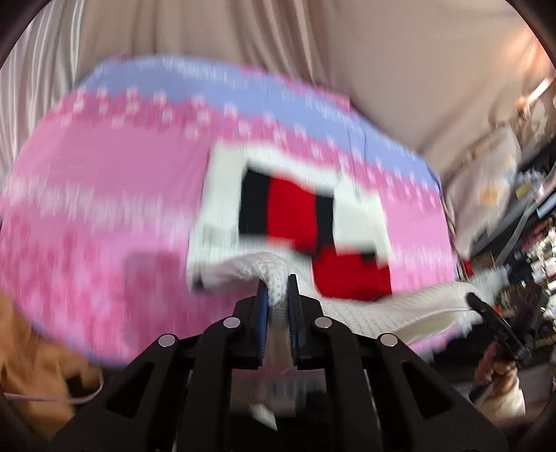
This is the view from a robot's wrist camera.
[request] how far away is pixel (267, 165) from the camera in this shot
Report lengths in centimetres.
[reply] 44.3
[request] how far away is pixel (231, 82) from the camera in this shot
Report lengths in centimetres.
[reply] 51.2
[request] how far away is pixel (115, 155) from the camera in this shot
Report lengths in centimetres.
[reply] 30.7
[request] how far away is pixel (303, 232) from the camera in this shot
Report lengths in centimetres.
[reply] 41.1
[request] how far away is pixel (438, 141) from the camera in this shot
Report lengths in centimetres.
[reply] 65.9
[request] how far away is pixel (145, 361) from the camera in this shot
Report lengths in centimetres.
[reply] 4.7
